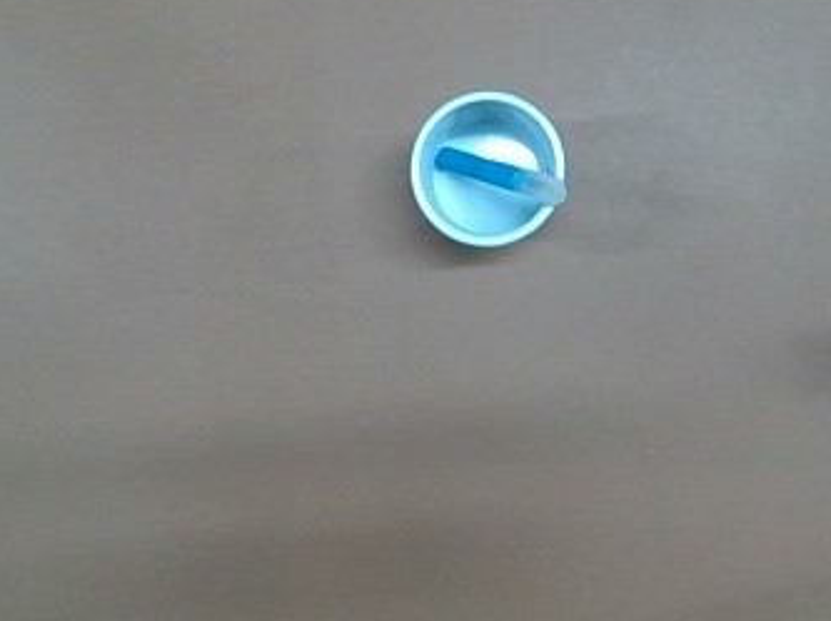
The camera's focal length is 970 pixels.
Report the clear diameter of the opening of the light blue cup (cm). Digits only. 8.1
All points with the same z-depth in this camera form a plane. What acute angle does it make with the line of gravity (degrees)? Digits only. 82
